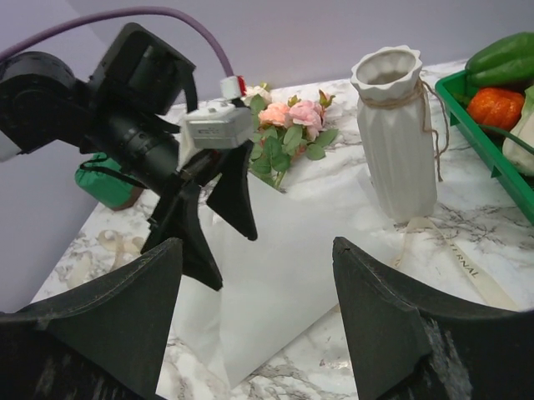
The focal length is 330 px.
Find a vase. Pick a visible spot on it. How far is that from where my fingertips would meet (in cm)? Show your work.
Where the fingertips would meet: at (255, 245), depth ≈ 14.9 cm
Vase: at (394, 110), depth ≈ 33.3 cm
Forward = object depth - fingertip depth = 33.3 - 14.9 = 18.4 cm
Right of the fingertips ≈ 13.4 cm
Down from the fingertips ≈ -11.3 cm
Total distance = sqrt(forward^2 + right^2 + down^2) = sqrt(18.4^2 + 13.4^2 + (-11.3)^2) = 25.4 cm
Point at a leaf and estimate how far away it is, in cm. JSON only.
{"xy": [327, 137], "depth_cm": 64.9}
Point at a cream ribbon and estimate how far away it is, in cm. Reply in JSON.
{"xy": [490, 291], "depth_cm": 38.7}
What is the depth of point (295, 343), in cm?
44.4
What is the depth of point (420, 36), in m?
0.633
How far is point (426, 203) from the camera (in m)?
0.449
